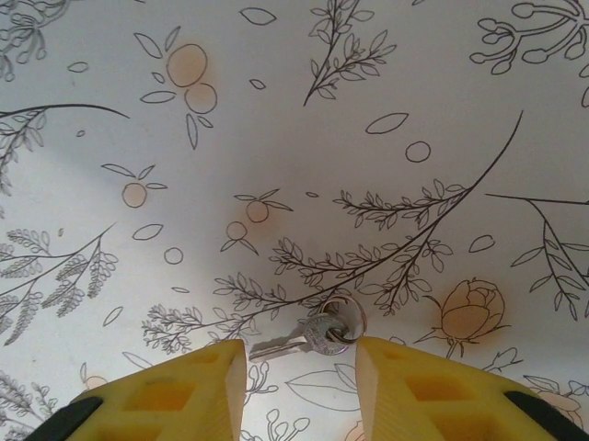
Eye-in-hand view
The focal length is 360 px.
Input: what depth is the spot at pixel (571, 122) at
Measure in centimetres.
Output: About 8.7 cm from the camera.
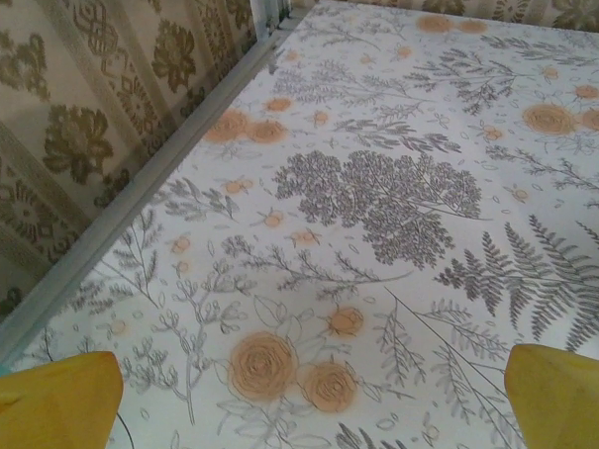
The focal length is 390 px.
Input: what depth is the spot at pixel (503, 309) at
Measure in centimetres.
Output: About 22.9 cm from the camera.
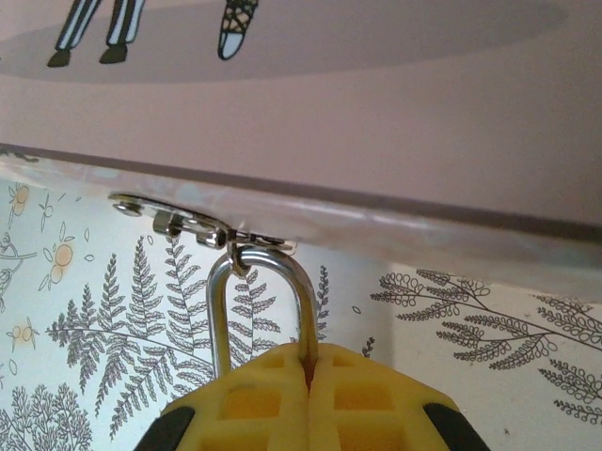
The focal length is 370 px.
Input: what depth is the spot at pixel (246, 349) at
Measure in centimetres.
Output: About 13.2 cm from the camera.
